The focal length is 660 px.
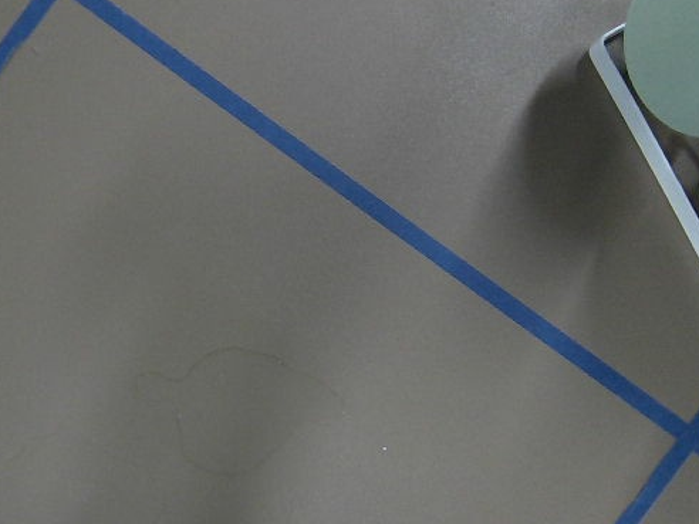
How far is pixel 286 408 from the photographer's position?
1.084ft

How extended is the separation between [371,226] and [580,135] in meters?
0.12

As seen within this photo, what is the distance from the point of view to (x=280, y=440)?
1.082 ft

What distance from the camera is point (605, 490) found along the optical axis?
339 mm

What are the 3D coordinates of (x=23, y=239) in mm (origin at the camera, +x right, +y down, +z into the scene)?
(-166, -12, 324)

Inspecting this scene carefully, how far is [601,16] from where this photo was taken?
345 mm

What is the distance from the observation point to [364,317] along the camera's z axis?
334 mm

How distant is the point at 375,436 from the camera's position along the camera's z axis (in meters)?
0.33

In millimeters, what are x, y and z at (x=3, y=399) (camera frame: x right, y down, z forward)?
(-176, 70, 321)

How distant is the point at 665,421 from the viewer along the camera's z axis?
34.2 cm

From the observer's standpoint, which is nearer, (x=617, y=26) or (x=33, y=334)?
(x=33, y=334)

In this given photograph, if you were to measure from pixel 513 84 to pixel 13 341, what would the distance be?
0.29m

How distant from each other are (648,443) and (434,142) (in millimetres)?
189

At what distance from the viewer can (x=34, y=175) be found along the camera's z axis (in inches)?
12.80

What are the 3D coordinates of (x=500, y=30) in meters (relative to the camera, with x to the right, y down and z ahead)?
(0.076, -0.117, 0.341)

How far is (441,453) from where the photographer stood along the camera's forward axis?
33.5 centimetres

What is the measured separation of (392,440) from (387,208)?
0.12 m

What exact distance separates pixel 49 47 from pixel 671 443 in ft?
1.23

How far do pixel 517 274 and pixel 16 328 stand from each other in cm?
25.7
